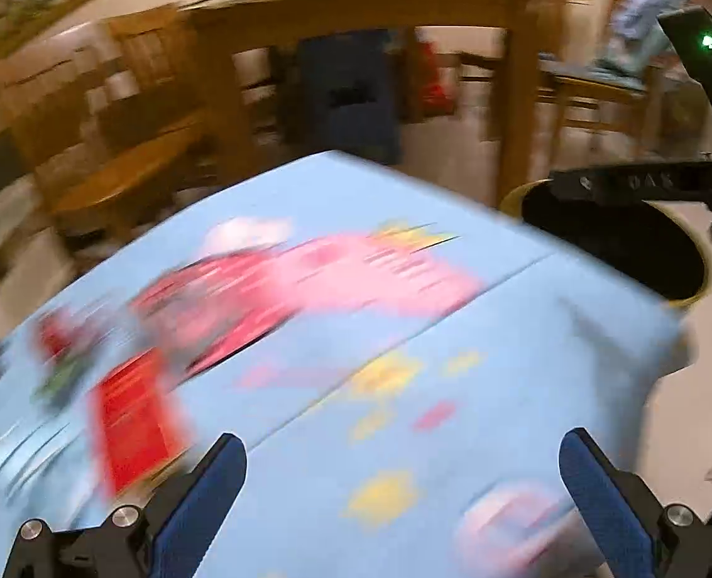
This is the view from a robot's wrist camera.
how far away is the spot at column 469, row 409 from the camera in this shot
Use a full sentence. The estimated depth of the spot at column 469, row 409 from the camera is 0.180m.
Along the viewing direction, how far away is the spot at column 249, row 416? Use a full sentence. The spot at column 249, row 416 lies at roughly 0.202m from the camera.
How much distance separates the camera from the spot at column 549, row 368? Use a full sentence. The depth at the spot at column 549, row 368 is 0.191m.
